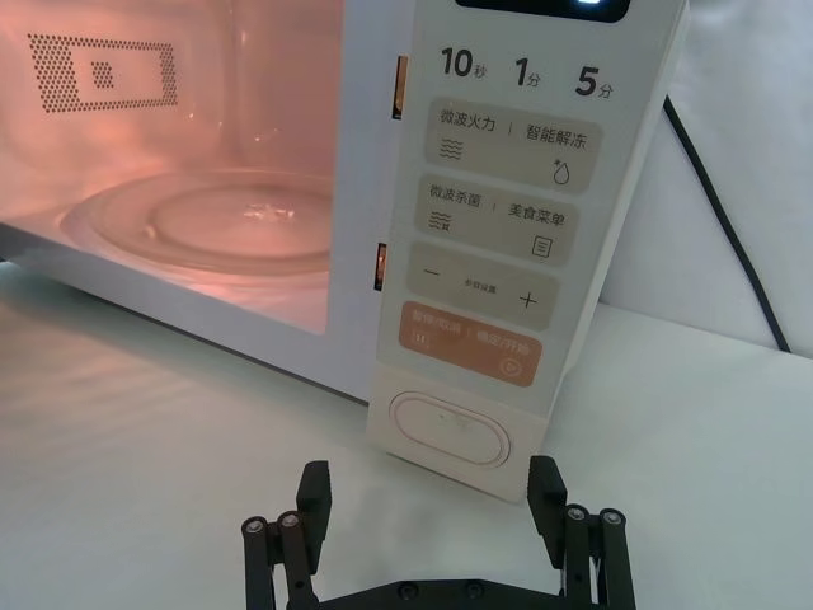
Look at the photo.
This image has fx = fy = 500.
<question>Who's farther from the camera here, the keypad panel or the button?</question>
<answer>button</answer>
<question>How long does the orange key measure from end to end in meters? Leave out the unit.</question>
<answer>0.059</answer>
<question>What's the z-distance of the orange key from the camera in meters? Leave out the unit.</question>
<answer>0.205</answer>
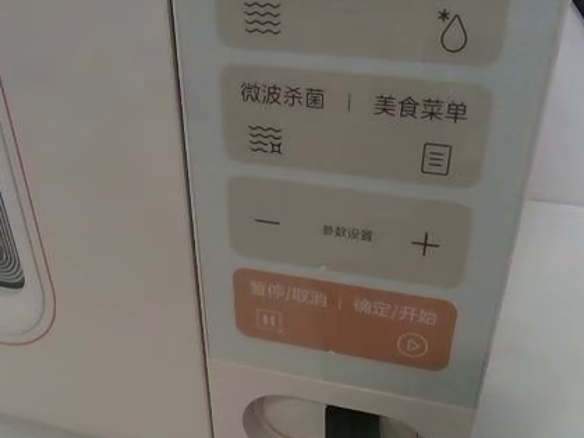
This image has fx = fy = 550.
<question>Who's farther from the camera here, the orange key or the wide cream button?</question>
<answer>wide cream button</answer>
